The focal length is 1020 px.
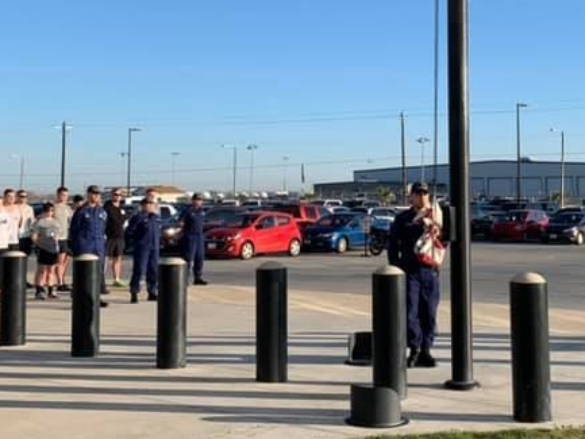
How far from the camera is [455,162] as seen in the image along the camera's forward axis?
27.0 feet

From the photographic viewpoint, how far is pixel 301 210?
38.4 meters

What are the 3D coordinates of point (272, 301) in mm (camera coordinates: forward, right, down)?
(8547, -157, 671)

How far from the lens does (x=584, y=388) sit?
27.0 feet

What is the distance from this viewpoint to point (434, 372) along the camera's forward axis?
9.02m

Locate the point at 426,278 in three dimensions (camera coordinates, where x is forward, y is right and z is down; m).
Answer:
(8.98, 1.18, 0.52)

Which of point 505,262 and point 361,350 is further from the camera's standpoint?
point 505,262

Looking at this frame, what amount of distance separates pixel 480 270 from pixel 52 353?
14.0 meters

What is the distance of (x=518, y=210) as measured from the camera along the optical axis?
4028cm

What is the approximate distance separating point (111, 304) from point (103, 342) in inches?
160

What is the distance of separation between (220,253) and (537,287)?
20981 millimetres

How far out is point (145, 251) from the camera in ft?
52.3

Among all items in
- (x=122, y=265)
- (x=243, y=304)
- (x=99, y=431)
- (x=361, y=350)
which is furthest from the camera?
(x=122, y=265)

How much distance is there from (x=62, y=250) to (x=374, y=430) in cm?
1118

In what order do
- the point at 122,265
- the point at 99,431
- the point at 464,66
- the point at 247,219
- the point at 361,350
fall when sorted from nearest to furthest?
the point at 99,431
the point at 464,66
the point at 361,350
the point at 122,265
the point at 247,219

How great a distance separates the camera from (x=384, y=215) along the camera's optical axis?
39354 mm

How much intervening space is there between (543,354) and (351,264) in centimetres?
1894

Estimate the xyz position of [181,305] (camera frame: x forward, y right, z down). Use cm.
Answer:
(949, -99, 77)

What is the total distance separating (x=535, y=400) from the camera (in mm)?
6983

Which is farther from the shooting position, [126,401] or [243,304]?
[243,304]

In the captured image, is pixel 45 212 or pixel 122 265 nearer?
pixel 45 212

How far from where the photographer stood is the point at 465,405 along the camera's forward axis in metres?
7.59

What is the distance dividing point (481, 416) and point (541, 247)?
27.3 meters
